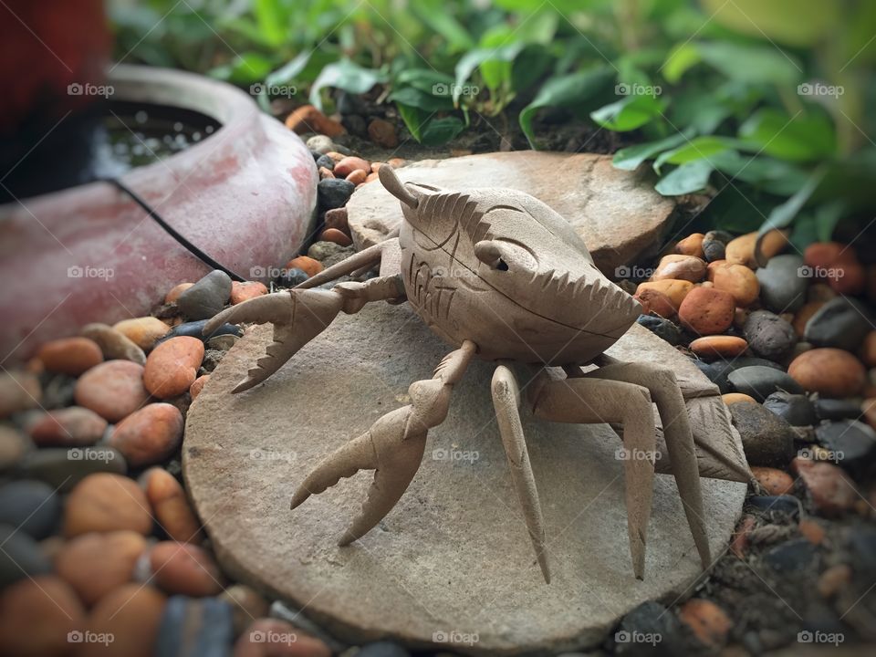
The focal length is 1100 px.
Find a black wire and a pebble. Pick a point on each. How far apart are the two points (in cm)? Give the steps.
Black wire: pixel (172, 231), depth ≈ 61.7 cm
Pebble: pixel (99, 562), depth ≈ 49.8 cm
Offset in the image plane ≈ 16.0 cm
Depth offset = 61.7 - 49.8 = 11.9 cm
Straight-line distance = sqrt(offset in the image plane^2 + depth offset^2) = sqrt(16.0^2 + 11.9^2) = 19.9 cm
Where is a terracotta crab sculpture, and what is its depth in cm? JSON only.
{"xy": [500, 319], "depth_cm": 64.7}
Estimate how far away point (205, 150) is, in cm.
62.4
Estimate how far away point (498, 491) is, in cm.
67.3
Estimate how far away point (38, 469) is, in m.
0.488
